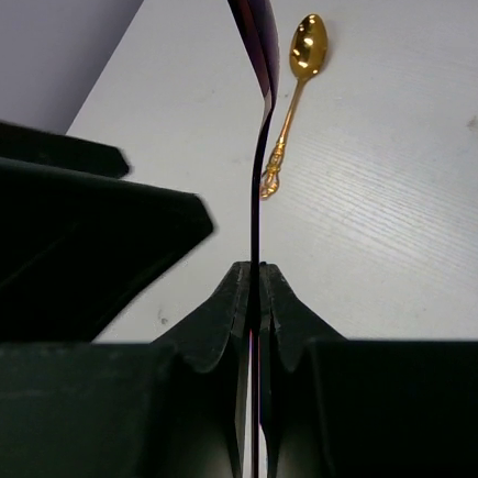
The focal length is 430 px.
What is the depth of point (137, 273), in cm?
10.6
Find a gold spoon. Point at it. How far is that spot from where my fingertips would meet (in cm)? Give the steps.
Where the fingertips would meet: pixel (254, 273), depth: about 14.9 cm
Gold spoon: pixel (310, 43), depth: about 45.2 cm
Ahead = object depth - fingertip depth = 45.2 - 14.9 = 30.3 cm
Right of the fingertips: about 5.9 cm
Down from the fingertips: about -19.8 cm
Straight-line distance = sqrt(ahead^2 + right^2 + down^2) = sqrt(30.3^2 + 5.9^2 + (-19.8)^2) = 36.7 cm
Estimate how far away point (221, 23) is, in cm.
54.4
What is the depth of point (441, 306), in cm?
35.4
